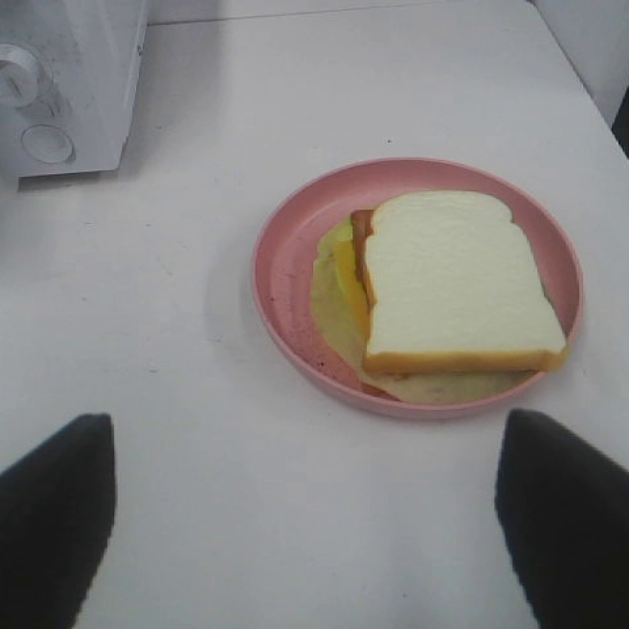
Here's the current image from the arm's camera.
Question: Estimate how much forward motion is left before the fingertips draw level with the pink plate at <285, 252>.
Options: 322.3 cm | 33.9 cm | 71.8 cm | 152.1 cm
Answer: 33.9 cm

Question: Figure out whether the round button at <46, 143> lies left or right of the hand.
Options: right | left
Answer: left

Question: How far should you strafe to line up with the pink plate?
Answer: Left 0.8 cm.

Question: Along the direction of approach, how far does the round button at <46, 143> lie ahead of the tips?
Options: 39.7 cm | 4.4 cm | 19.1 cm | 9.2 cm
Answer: 39.7 cm

